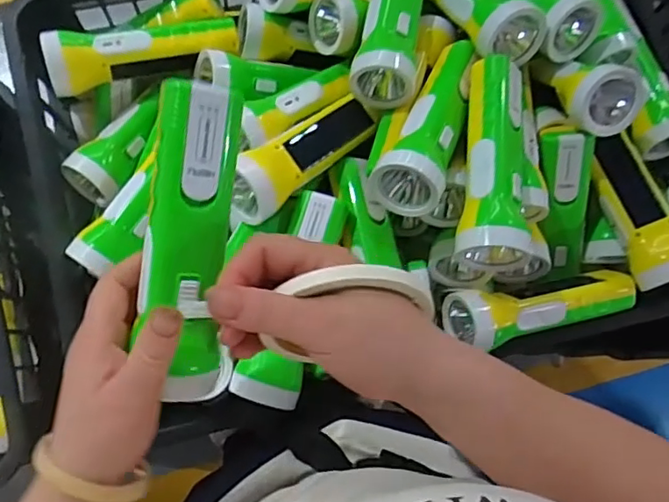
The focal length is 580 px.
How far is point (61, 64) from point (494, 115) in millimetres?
362

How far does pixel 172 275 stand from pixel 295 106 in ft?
0.80

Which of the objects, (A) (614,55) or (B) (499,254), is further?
(A) (614,55)

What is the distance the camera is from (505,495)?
0.23m

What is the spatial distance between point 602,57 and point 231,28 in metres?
0.33

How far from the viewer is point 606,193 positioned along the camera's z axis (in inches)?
21.27

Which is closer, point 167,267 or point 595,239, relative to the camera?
point 167,267

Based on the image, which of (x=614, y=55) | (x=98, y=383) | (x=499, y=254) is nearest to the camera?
(x=98, y=383)

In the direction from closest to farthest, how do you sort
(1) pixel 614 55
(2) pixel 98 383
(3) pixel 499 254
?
(2) pixel 98 383 < (3) pixel 499 254 < (1) pixel 614 55

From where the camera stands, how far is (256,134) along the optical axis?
0.47m

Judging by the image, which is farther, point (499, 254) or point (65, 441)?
point (499, 254)

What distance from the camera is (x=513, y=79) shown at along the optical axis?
0.48m

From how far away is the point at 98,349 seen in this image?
0.985ft

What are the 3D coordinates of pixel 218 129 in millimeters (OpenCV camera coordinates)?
(-61, -63, 301)

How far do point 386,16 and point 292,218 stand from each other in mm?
187

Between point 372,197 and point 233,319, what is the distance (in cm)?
23.9

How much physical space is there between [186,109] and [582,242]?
1.352 ft

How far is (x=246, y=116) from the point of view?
18.64 inches

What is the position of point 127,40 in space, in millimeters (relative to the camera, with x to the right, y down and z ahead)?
(-182, -185, 504)

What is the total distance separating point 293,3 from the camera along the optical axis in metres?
0.52

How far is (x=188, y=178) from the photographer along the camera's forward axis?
30.0 cm

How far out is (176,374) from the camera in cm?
31.9

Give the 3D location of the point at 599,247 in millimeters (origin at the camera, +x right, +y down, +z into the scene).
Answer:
(251, -3, 568)
